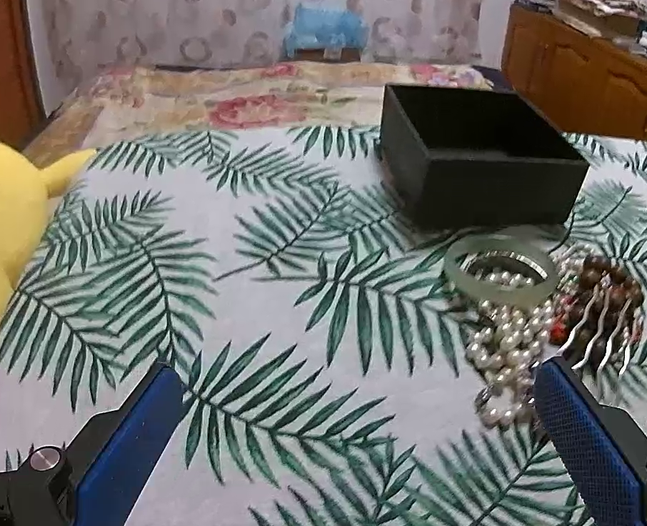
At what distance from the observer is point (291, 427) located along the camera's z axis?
0.19m

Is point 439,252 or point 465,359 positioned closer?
point 465,359

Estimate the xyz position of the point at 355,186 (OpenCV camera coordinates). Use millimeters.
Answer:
(24, -58, 331)

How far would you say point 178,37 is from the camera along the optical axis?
182.2 centimetres

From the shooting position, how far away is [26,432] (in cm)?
17.2

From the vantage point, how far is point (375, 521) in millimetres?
157

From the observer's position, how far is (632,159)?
15.75 inches

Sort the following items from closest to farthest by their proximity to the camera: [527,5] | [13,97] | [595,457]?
[595,457], [13,97], [527,5]

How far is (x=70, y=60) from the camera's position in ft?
5.86

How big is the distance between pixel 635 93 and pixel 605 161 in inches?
49.69

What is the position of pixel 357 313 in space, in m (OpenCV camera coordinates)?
(0.018, 0.028, 0.240)

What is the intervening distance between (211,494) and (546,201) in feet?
0.92

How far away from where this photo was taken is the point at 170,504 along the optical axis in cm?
15.8

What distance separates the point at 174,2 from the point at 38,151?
1.29m

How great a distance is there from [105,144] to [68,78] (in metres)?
1.39

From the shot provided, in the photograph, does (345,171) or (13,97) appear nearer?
(345,171)

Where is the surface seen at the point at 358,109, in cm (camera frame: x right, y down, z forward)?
(9.3, -41.8, 115.1)

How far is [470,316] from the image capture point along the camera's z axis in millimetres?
238

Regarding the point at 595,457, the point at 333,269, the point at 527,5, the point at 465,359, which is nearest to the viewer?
the point at 595,457

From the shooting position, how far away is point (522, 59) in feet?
6.22

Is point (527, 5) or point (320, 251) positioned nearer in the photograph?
point (320, 251)

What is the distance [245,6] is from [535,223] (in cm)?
196.1

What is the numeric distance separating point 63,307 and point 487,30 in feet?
7.75
